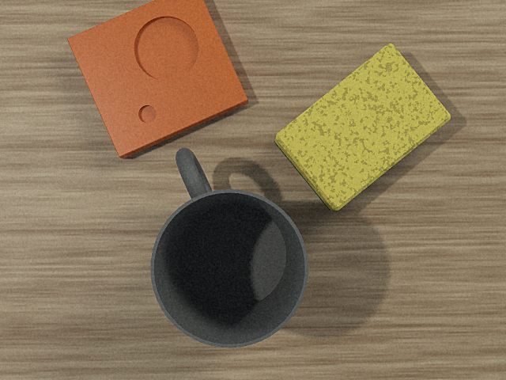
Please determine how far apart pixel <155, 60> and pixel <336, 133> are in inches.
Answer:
5
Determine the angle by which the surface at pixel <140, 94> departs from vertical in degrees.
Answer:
90
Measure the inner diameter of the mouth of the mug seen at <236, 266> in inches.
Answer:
3
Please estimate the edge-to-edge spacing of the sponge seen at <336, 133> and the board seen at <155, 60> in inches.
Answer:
1
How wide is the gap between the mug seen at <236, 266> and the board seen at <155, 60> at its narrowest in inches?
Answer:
1
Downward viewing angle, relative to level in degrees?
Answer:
89
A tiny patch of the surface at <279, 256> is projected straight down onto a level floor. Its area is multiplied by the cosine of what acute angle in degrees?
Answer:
0
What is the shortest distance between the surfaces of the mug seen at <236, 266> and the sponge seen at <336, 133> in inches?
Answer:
1
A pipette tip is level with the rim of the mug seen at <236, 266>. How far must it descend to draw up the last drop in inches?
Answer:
4
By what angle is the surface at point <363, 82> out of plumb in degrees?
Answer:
90
